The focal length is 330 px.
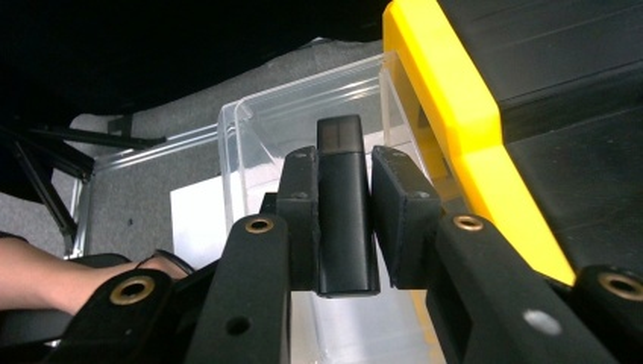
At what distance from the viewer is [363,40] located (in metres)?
1.300

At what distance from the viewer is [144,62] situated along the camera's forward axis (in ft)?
3.701

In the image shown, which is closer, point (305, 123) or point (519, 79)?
point (519, 79)

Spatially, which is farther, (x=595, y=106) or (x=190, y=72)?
(x=190, y=72)

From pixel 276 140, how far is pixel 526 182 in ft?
0.377

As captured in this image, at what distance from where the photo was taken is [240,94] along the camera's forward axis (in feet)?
4.460

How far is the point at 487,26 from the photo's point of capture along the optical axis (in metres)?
0.115

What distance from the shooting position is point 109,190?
1342mm

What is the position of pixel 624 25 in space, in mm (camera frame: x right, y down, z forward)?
(96, -50, 104)

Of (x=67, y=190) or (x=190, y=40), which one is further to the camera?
(x=67, y=190)

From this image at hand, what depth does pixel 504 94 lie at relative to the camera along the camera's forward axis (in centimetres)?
10.1

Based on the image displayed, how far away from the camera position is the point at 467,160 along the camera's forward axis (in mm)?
101

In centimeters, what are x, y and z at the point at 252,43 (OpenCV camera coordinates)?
(-24.4, -50.4, 118.4)

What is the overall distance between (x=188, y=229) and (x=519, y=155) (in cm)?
43.8

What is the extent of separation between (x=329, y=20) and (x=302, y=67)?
0.701 ft

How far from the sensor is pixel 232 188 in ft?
0.453

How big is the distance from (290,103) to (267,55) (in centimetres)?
120.7

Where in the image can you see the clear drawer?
(258, 129)
